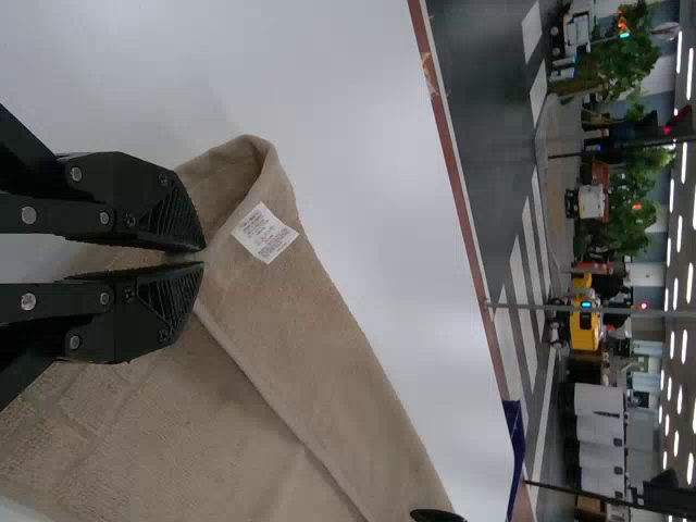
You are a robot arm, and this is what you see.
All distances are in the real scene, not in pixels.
How far is it from pixel (249, 277) over to pixel (637, 174)? Tell me briefly. Straight-line distance, pixel (249, 277) to pixel (637, 174): 481.5 inches.
From where the camera sits, does pixel (102, 128) lie nearer than pixel (610, 335)? Yes
Camera-wise, pixel (637, 174) or pixel (210, 323), which is closer? Use a full sentence. Checking pixel (637, 174) against pixel (210, 323), the one with less depth is pixel (210, 323).
